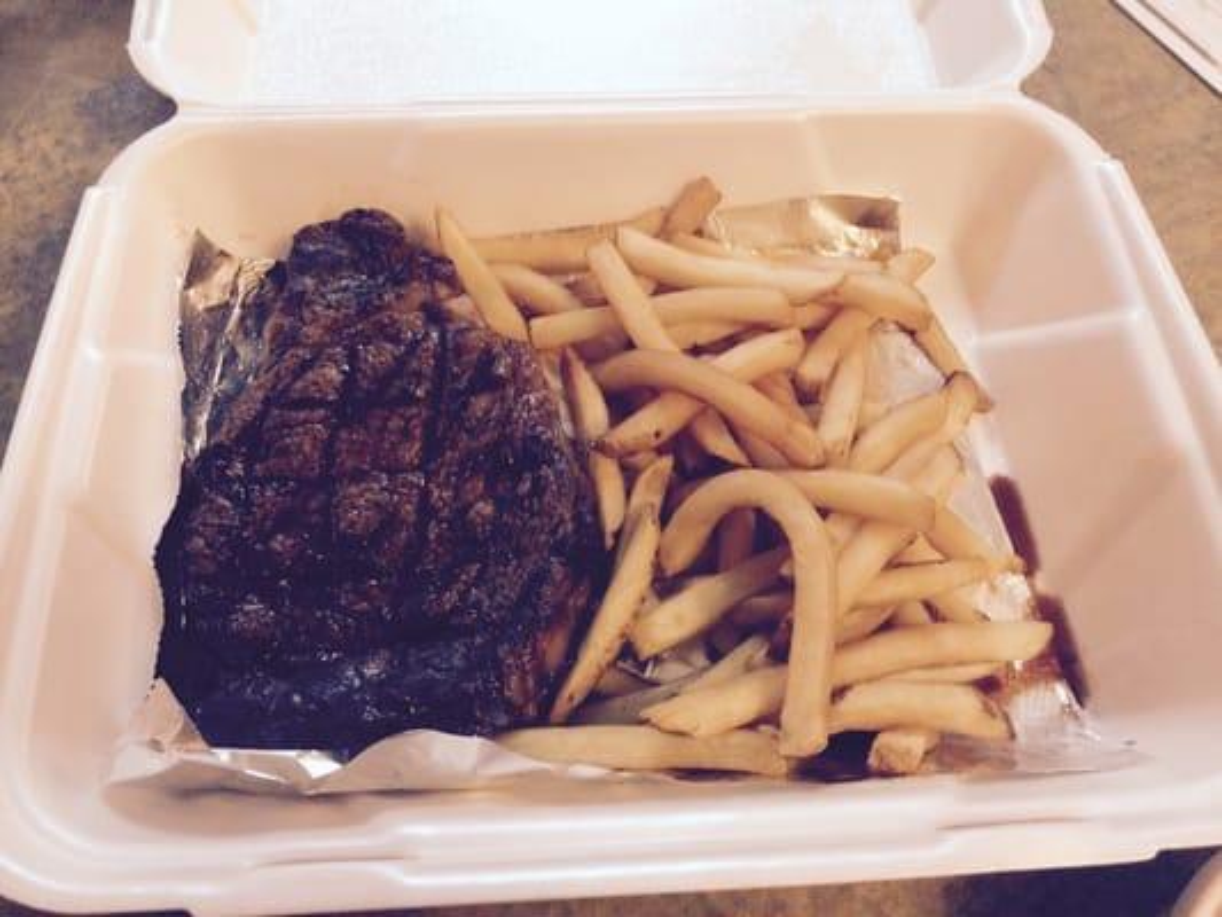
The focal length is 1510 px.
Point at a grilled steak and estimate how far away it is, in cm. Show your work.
Pixel: (367, 510)
Edges: (367, 212), (367, 743)
Apparent size = 743 − 212 = 531 px
Real size ≈ 11.4 cm
Depth = focal length × real size ÷ apparent size = 1510 × 11.4 ÷ 531 = 32.4 cm
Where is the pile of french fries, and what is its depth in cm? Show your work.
Pixel: (755, 500)
Edges: (627, 221), (879, 771)
Apparent size = √((879 − 627)² + (771 − 221)²) = 605 px
Real size ≈ 13.6 cm
Depth = focal length × real size ÷ apparent size = 1510 × 13.6 ÷ 605 = 33.9 cm
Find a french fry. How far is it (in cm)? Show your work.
Pixel: (854, 672)
Edges: (647, 718), (1046, 640)
Apparent size = √((1046 − 647)² + (718 − 640)²) = 407 px
Real size ≈ 8.4 cm
Depth = focal length × real size ÷ apparent size = 1510 × 8.4 ÷ 407 = 31.2 cm
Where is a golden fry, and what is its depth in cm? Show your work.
Pixel: (649, 748)
Edges: (498, 741), (787, 762)
Apparent size = √((787 − 498)² + (762 − 741)²) = 290 px
Real size ≈ 5.9 cm
Depth = focal length × real size ÷ apparent size = 1510 × 5.9 ÷ 290 = 30.7 cm
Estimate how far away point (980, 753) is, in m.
0.329
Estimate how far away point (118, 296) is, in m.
0.360
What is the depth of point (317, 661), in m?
0.320
